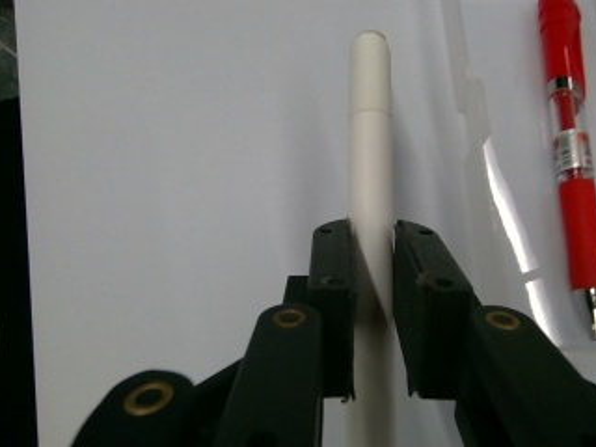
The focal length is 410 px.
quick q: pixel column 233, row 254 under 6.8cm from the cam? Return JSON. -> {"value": false}
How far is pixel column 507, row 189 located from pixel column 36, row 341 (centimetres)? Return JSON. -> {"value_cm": 17.8}
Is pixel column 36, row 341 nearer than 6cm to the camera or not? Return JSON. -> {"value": false}
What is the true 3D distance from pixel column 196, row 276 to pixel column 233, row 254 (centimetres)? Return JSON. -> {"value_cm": 1.5}
